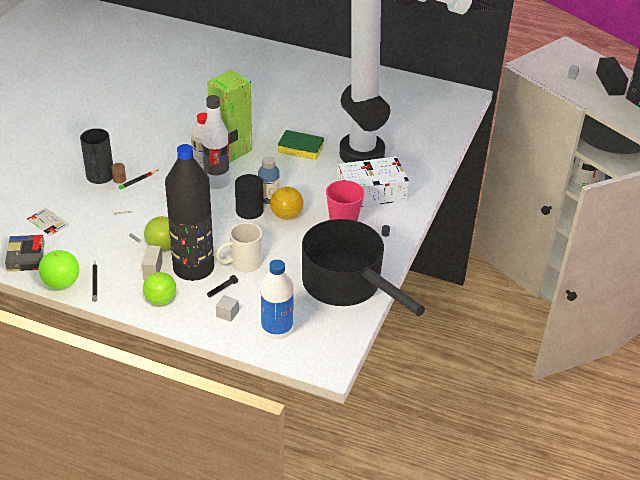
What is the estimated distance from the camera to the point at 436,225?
3021 millimetres

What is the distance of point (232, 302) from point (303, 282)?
0.558ft

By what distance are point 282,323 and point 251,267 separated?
0.683 ft

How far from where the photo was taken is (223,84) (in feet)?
7.454

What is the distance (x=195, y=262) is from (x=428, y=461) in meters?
0.970

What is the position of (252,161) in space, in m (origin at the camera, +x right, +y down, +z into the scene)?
(-0.164, -0.191, 2.387)

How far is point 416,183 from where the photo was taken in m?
2.341

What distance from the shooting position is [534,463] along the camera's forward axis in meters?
2.625

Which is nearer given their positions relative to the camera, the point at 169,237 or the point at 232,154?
the point at 169,237

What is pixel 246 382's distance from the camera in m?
2.806

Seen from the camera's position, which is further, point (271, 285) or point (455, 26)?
point (455, 26)

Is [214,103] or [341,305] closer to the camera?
[341,305]

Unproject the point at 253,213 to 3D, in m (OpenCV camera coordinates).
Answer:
(-0.150, -0.060, 2.213)

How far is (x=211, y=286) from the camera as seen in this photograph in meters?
2.056

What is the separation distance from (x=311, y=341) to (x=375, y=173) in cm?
49.8

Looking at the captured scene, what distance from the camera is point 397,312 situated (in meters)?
3.035

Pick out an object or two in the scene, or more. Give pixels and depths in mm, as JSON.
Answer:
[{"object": "card", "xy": [48, 221], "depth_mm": 2195}, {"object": "cylinder", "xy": [249, 196], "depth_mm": 2179}]

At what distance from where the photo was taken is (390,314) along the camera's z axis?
3028 mm
